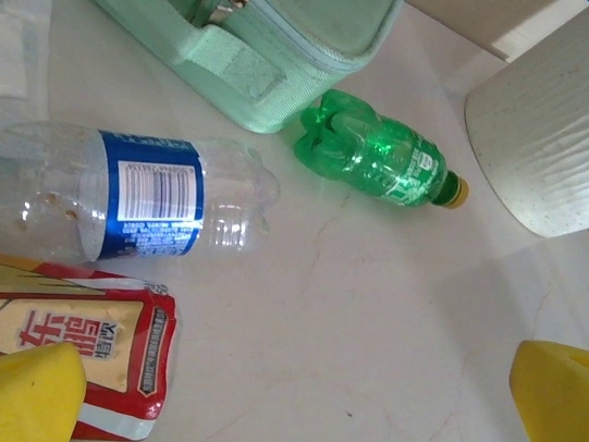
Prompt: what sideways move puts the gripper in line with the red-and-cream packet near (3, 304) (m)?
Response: left: 0.091 m

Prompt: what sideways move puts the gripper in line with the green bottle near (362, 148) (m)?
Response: right: 0.046 m

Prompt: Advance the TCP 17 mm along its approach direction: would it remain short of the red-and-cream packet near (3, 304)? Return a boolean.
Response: true

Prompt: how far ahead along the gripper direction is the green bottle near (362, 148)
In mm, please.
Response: around 211 mm

